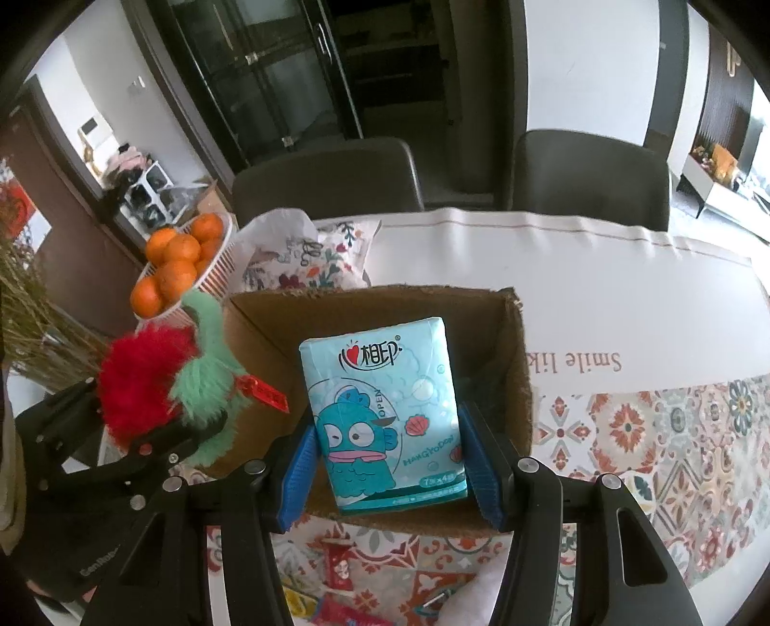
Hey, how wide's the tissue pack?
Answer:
I'd put it at 2.0 in.
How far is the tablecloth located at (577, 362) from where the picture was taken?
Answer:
Roughly 11.6 in from the viewpoint.
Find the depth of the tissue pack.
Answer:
Estimated at 3.9 in.
